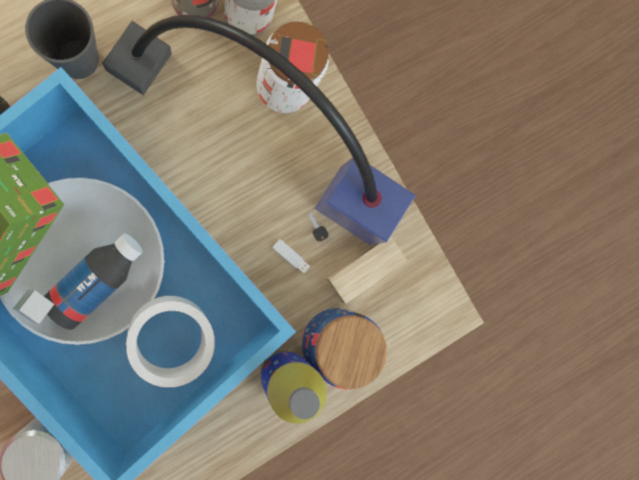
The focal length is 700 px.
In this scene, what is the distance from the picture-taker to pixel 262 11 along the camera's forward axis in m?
0.809

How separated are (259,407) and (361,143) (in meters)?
0.363

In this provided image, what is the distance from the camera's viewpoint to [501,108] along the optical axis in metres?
1.850

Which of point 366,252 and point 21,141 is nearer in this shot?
point 21,141

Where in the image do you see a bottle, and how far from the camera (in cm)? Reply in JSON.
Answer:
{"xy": [92, 282], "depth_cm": 77.9}

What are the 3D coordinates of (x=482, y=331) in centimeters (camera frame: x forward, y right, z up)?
(181.8, 42.3, -23.7)

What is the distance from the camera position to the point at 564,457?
184.0 centimetres

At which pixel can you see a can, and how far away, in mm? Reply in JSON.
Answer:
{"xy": [33, 455], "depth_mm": 722}

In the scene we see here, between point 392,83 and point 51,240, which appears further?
point 392,83

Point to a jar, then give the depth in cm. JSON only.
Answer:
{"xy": [344, 348], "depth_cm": 79.4}

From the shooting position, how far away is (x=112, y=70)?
83.6 centimetres

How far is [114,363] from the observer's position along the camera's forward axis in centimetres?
85.3

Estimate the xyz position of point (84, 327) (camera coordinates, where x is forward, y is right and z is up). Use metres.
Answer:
(0.826, -0.278, -0.103)

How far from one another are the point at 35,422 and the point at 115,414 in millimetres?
105

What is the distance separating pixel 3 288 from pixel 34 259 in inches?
3.61

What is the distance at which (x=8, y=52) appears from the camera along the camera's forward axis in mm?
850

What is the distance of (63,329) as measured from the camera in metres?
0.817

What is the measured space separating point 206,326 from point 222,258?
8.3cm

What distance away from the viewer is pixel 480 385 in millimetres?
1812
